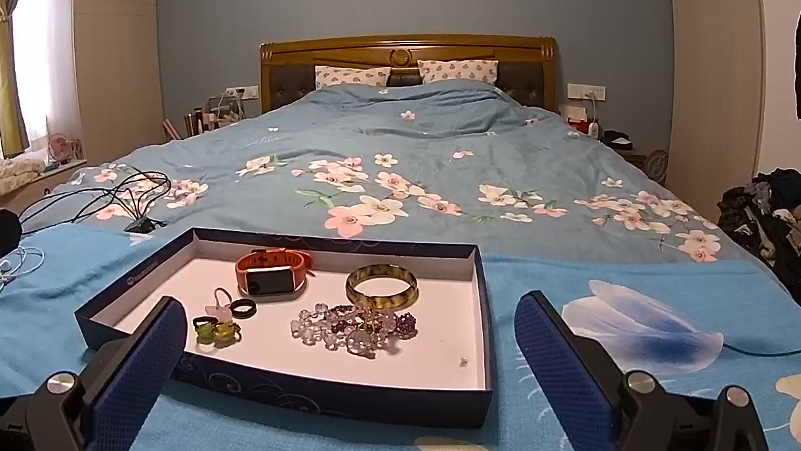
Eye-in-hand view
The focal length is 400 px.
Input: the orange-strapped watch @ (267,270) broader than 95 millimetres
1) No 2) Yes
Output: 1
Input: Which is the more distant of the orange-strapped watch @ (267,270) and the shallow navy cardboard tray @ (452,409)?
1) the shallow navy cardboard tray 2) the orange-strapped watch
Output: 2
